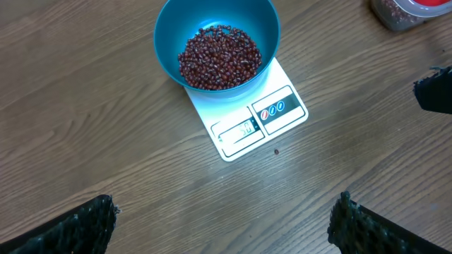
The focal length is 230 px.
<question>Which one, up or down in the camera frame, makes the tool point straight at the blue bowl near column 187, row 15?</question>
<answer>Go up.</answer>
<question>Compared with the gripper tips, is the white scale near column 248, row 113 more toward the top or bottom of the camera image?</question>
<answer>The white scale near column 248, row 113 is nearer the top of the camera image than the gripper tips.</answer>
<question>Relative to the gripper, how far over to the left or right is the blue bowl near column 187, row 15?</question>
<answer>Roughly 6.1 centimetres left for the blue bowl near column 187, row 15.</answer>
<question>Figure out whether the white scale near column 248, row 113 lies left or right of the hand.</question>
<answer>I'd say right.</answer>
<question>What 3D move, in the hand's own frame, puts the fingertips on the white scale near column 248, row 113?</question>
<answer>Measured from the fingertips in the gripper's frame, the white scale near column 248, row 113 lies 3.4 centimetres right, 6.6 centimetres down and 26.1 centimetres forward.</answer>
